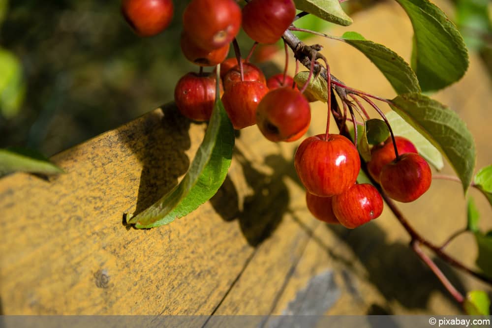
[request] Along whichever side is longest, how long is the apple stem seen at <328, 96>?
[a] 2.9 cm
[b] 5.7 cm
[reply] [a]
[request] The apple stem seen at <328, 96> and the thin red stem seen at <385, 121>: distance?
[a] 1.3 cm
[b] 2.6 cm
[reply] [b]
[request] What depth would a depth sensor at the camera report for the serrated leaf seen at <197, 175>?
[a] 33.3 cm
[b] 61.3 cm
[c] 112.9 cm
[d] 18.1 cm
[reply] [d]
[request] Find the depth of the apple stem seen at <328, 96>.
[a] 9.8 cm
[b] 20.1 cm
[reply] [b]
